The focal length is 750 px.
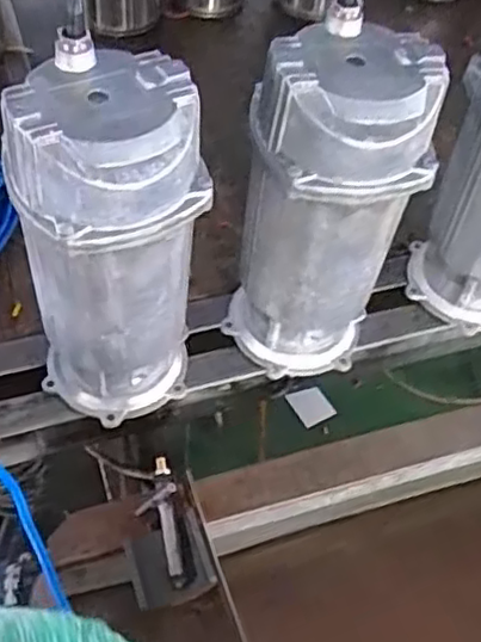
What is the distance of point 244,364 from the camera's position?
0.702 metres

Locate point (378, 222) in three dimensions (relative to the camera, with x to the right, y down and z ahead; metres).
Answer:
(0.102, -0.073, 0.559)

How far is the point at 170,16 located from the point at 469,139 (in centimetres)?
59.7

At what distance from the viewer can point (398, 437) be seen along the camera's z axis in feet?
2.233

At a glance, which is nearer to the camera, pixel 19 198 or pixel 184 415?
pixel 19 198

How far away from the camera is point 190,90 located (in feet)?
1.579

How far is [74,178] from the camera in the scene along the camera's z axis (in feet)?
1.470

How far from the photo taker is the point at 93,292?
51.9 centimetres

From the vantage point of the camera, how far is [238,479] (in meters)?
0.633

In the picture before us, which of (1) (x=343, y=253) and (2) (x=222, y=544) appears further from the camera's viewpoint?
(2) (x=222, y=544)

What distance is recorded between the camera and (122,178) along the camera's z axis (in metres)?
0.451

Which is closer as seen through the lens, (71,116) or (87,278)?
(71,116)

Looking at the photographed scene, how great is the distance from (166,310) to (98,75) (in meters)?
0.179

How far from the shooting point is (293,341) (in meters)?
0.695

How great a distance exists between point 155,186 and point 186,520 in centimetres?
27.0

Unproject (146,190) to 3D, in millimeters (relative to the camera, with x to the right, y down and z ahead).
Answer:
(-59, -82, 464)

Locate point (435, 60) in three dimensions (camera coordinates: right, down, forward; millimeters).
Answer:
(134, -181, 522)

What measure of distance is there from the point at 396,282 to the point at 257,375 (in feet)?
0.692

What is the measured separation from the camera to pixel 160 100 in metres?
0.464

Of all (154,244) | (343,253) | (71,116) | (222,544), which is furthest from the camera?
(222,544)

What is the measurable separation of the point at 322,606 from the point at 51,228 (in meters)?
0.499

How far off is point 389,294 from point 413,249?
0.212 ft

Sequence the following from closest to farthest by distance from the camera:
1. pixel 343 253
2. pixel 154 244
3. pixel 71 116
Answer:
pixel 71 116 → pixel 154 244 → pixel 343 253
